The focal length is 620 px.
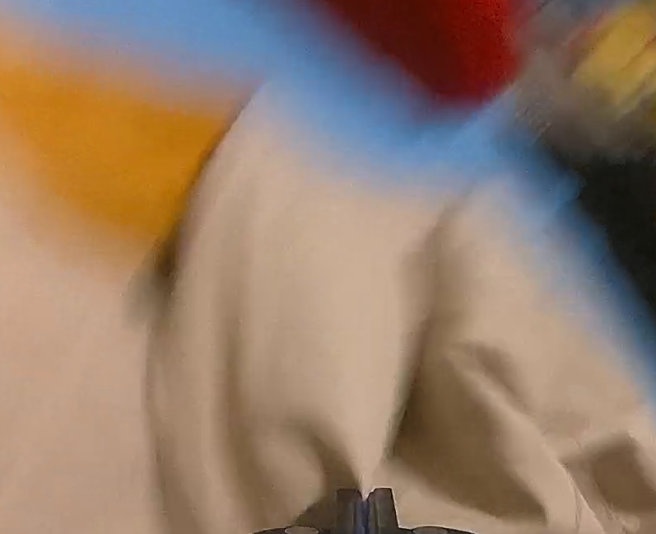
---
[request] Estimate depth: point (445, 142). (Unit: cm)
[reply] 65
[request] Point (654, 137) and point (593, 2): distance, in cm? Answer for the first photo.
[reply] 63
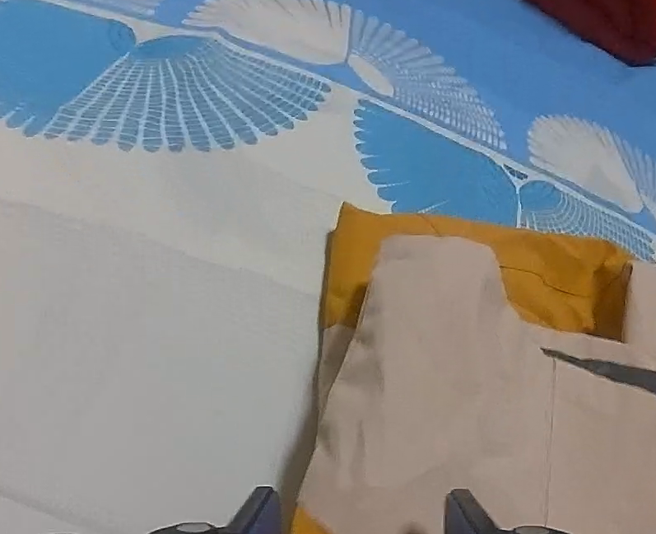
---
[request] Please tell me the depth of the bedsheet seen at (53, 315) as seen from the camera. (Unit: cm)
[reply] 25
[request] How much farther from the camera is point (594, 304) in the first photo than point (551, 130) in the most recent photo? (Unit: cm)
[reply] 15
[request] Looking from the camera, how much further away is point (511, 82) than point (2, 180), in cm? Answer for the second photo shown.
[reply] 29
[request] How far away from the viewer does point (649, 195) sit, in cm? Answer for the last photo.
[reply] 54
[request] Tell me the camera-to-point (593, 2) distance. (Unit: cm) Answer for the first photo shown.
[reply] 163
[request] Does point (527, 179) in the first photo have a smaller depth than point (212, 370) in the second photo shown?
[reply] no
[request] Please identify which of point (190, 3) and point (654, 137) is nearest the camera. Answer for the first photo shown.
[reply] point (190, 3)
